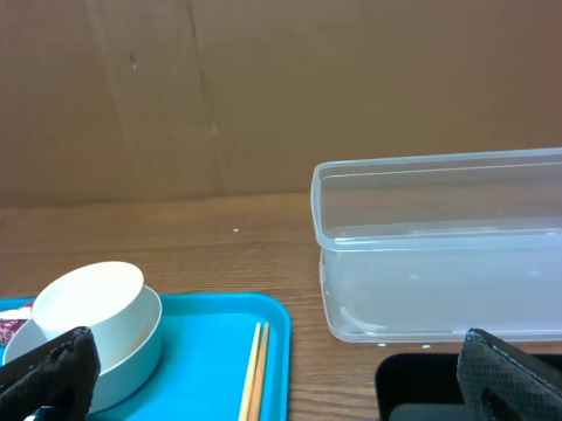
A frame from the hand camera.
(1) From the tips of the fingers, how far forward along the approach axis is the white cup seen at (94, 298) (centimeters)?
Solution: 16.0
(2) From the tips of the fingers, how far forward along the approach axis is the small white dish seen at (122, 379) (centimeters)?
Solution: 13.2
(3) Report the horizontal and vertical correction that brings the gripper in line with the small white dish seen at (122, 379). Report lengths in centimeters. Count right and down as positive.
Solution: (-11.6, 16.3)
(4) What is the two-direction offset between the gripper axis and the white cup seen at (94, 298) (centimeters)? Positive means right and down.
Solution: (-13.9, 11.0)
